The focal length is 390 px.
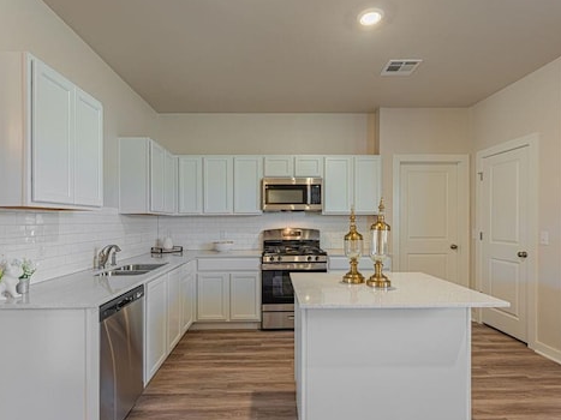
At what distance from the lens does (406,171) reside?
4951mm

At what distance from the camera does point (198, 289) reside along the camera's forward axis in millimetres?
4470

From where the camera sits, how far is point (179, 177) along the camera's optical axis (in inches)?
191

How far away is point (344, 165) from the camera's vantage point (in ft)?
15.9

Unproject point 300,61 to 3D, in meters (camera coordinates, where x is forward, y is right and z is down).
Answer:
(3.49, 0.19, -1.32)

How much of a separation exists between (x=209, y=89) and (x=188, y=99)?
18.6 inches

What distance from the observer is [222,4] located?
2603mm

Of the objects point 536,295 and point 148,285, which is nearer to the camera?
point 148,285

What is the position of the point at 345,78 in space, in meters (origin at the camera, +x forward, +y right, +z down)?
(3.90, 0.66, -1.32)

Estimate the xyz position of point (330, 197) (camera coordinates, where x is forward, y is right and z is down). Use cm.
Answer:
(484, 64, -16)

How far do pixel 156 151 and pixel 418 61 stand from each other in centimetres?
272

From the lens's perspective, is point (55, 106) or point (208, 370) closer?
point (55, 106)

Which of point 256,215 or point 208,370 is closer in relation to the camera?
point 208,370

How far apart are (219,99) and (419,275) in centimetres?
309

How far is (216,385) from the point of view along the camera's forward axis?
3.01 m

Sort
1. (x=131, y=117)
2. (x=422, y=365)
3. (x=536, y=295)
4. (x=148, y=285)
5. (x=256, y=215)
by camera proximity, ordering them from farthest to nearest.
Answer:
(x=256, y=215)
(x=131, y=117)
(x=536, y=295)
(x=148, y=285)
(x=422, y=365)

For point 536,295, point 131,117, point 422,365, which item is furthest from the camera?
point 131,117

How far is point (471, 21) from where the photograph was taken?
2.77m

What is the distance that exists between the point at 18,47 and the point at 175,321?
2456 millimetres

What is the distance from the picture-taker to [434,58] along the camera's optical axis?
3.41m

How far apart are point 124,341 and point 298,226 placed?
3.07 m

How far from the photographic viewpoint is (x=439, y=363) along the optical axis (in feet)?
6.69

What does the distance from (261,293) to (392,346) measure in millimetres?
2584
